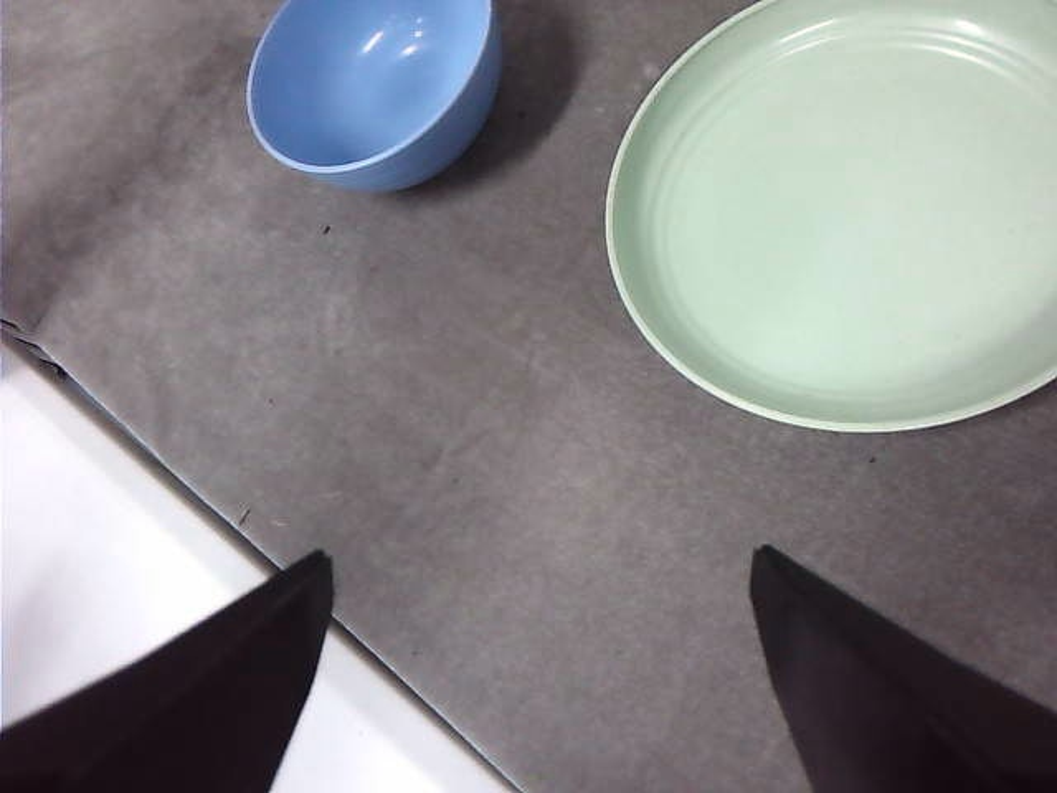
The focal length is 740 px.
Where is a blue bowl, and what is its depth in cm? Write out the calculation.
Location: (372, 85)
Endpoints: (246, 95), (494, 95)
Size in pixels = 494 - 246 = 248 px
True size ~ 12.8 cm
Distance = focal length * true size / size in pixels = 740 * 12.8 / 248 = 38.2 cm
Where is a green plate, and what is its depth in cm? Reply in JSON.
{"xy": [844, 205], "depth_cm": 30.9}
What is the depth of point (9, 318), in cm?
47.9
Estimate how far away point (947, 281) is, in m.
0.286
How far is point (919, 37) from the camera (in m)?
0.318
